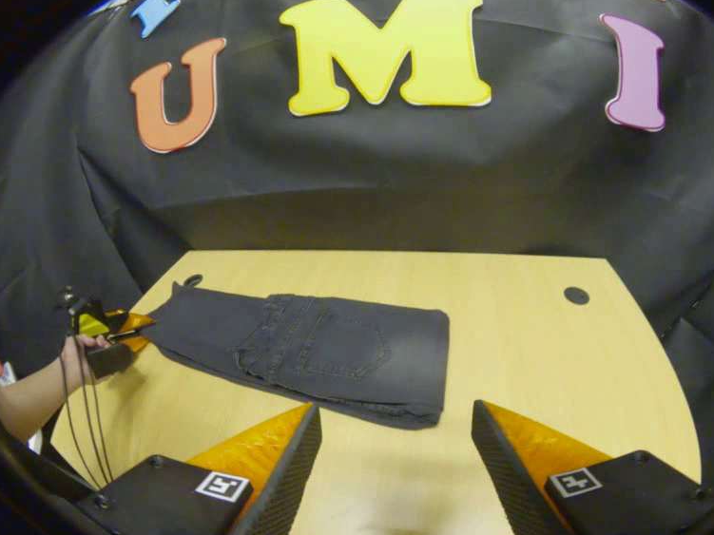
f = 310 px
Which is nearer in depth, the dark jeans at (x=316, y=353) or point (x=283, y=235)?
the dark jeans at (x=316, y=353)
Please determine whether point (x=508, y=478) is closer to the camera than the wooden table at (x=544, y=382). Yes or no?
yes
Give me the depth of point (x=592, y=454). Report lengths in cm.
6.6 centimetres
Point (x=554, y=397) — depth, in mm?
318 millimetres
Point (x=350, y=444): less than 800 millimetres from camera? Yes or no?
yes
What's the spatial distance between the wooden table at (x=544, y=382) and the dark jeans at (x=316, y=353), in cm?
33.8 centimetres
